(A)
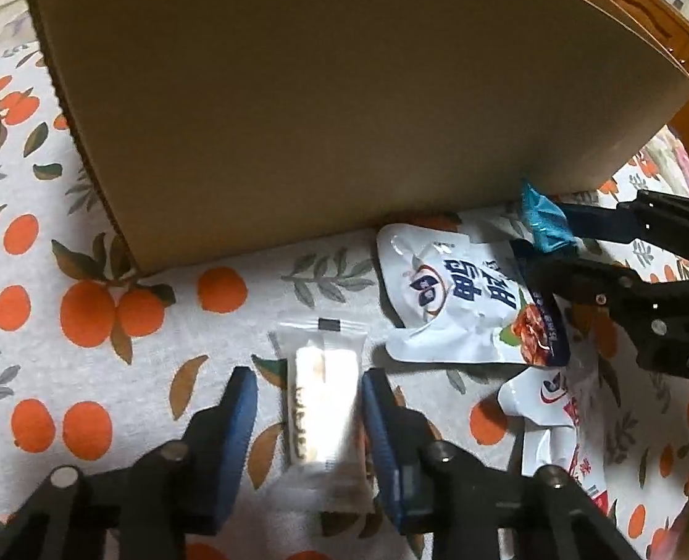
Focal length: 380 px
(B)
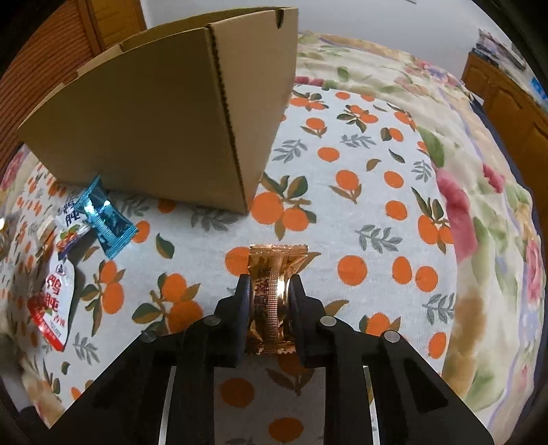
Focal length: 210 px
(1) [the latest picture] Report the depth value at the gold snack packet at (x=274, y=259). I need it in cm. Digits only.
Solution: 12.7
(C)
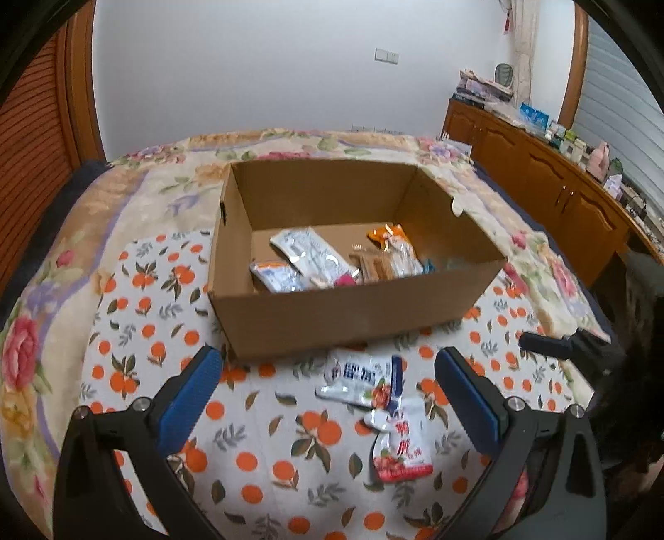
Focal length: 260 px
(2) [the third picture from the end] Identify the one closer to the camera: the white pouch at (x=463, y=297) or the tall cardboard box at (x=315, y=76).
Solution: tall cardboard box
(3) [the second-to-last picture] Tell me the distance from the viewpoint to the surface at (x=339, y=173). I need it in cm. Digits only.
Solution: 17.1
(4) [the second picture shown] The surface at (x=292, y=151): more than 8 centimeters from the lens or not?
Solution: Yes.
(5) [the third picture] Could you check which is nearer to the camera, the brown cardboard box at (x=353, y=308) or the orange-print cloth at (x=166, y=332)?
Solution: brown cardboard box
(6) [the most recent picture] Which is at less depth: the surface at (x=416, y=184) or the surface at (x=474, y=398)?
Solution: surface at (x=474, y=398)
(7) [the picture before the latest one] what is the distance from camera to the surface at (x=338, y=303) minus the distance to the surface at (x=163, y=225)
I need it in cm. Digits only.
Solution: -3.1
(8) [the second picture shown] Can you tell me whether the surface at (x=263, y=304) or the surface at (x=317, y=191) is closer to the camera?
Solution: surface at (x=263, y=304)
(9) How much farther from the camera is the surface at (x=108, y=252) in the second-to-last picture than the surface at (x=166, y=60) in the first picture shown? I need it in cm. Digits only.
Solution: 8.0
